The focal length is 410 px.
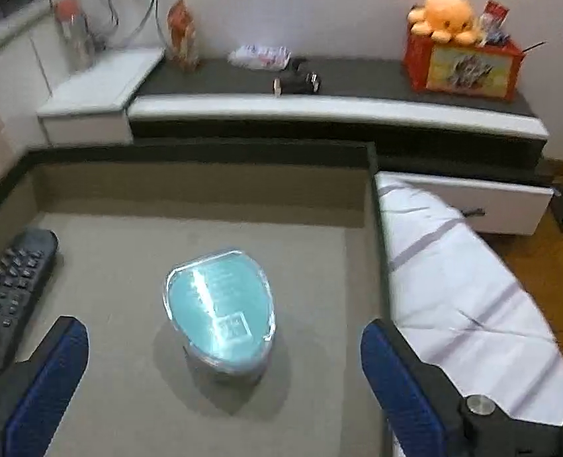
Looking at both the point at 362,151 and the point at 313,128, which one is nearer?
the point at 362,151

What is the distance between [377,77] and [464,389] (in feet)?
3.536

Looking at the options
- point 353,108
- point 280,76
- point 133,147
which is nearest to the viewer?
point 133,147

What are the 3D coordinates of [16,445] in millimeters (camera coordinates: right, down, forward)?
(-49, 43, 58)

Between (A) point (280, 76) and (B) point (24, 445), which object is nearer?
(B) point (24, 445)

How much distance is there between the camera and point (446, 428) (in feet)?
0.229

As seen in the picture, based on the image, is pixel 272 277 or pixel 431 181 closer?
pixel 272 277

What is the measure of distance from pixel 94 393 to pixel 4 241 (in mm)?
156

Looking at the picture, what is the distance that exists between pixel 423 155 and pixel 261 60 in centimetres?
55.9

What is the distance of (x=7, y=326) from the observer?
0.211 metres

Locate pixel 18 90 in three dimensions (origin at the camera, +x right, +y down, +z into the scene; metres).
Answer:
(-0.734, -0.396, 0.936)

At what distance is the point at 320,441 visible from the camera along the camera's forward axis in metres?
0.184

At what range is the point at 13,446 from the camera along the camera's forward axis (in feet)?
0.187

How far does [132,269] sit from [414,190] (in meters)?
0.232

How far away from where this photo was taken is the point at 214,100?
1.053 metres

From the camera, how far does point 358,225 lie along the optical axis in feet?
0.953

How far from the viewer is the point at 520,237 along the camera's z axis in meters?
1.209

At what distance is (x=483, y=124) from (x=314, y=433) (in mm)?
999

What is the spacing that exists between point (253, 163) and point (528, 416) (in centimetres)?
24.9

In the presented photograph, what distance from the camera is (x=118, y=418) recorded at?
19.0 cm

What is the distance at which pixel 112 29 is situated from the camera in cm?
120.0

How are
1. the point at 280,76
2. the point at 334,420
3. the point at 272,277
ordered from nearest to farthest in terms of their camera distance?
the point at 334,420
the point at 272,277
the point at 280,76

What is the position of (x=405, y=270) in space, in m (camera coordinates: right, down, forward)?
(0.084, 0.028, 0.264)
